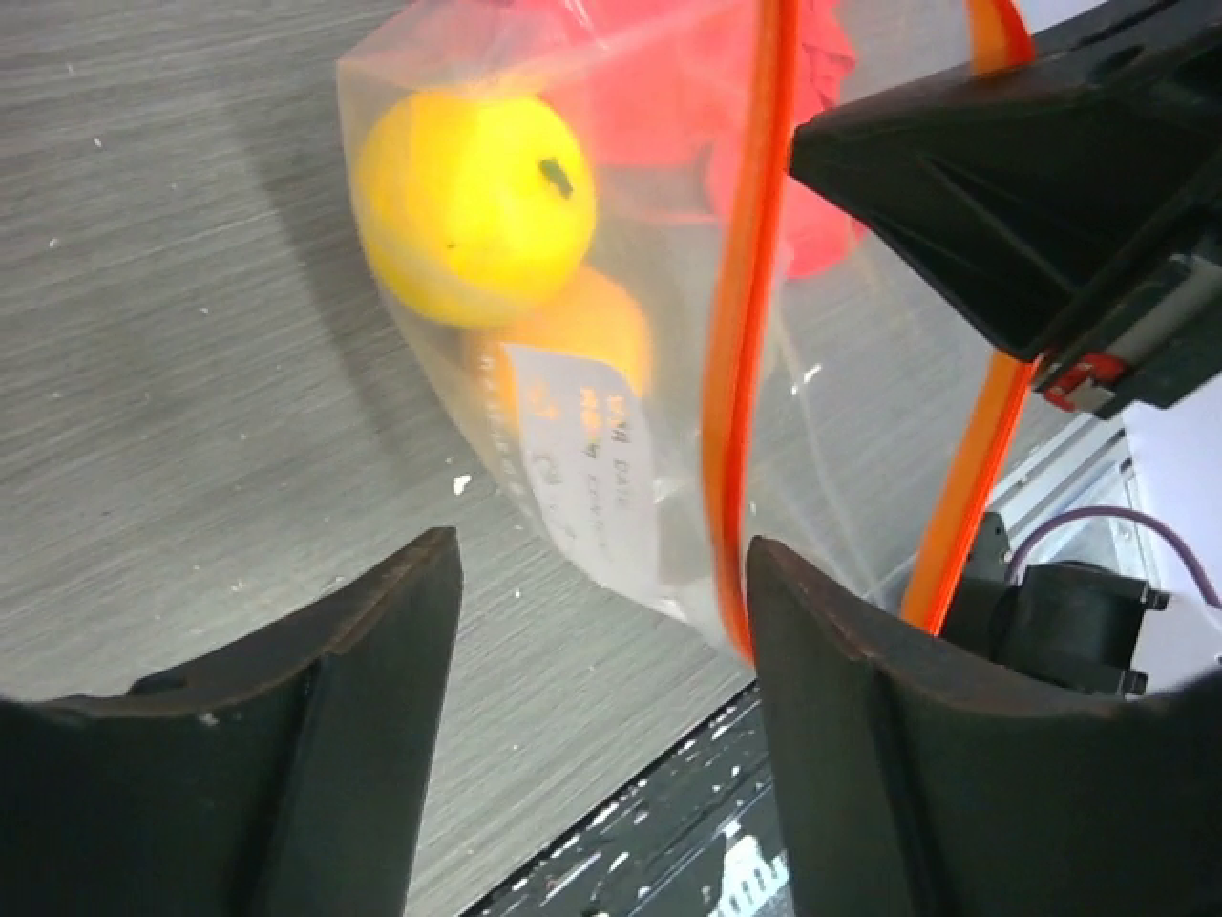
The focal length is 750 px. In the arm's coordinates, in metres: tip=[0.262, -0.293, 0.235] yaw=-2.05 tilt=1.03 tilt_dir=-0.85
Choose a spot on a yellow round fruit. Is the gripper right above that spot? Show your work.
Yellow round fruit: pixel (472, 190)
Where the gripper would land: (353, 515)
Error right in the picture ≈ 0.004 m
Error up in the picture ≈ 0.105 m
Picture right, in the arm's axes = (cos(yaw), sin(yaw)) = (cos(-2.05), sin(-2.05)) = (-0.461, -0.887)
Picture up, in the arm's axes = (-sin(yaw), cos(yaw)) = (0.887, -0.461)
Move = error right × picture right + error up × picture up = 0.004 × (-0.461, -0.887) + 0.105 × (0.887, -0.461) = (0.091, -0.052) m
Goal = tip + move = (0.262, -0.293) + (0.091, -0.052) = (0.353, -0.345) m
Distance to move = √(0.091² + (-0.052)²) = 0.105 m
Lined up (within 0.02 m)? 0.105 ≥ 0.02, so no
